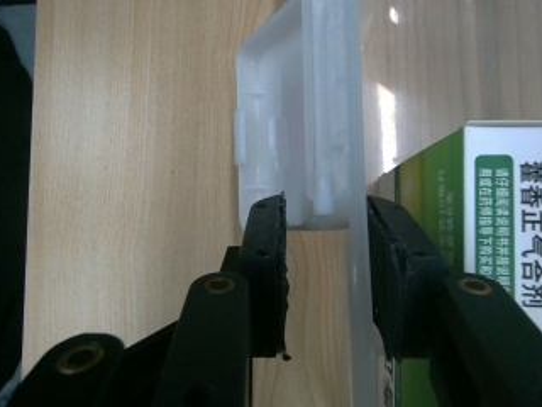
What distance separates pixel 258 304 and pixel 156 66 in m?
0.16

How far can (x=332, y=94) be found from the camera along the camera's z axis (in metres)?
0.09

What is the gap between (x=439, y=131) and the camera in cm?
17.7

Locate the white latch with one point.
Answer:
(290, 128)

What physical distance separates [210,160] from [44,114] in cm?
9.0

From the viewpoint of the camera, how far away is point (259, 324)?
0.08 meters

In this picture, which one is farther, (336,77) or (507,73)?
(507,73)

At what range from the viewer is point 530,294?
0.08 m

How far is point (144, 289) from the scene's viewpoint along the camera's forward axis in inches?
7.29

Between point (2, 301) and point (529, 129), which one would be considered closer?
point (529, 129)

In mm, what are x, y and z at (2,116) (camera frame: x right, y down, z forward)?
(-174, -57, 248)

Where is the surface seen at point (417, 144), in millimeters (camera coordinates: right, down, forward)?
(72, -29, 178)

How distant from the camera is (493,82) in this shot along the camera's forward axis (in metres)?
0.18

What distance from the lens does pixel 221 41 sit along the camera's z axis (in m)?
0.19

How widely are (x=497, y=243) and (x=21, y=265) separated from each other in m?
0.28

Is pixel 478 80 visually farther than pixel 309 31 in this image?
Yes

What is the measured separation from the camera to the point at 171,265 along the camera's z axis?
18.5 cm

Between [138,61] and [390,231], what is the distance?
0.552ft
